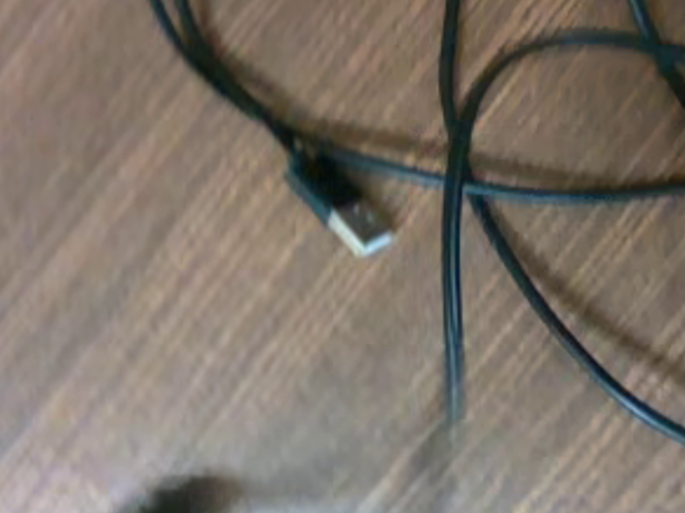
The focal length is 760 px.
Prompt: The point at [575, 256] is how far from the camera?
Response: Approximately 18.1 cm.

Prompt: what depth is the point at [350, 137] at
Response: Approximately 20.4 cm.

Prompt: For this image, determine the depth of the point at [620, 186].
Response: Approximately 17.8 cm.

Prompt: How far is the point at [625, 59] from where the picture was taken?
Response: Approximately 17.9 cm.

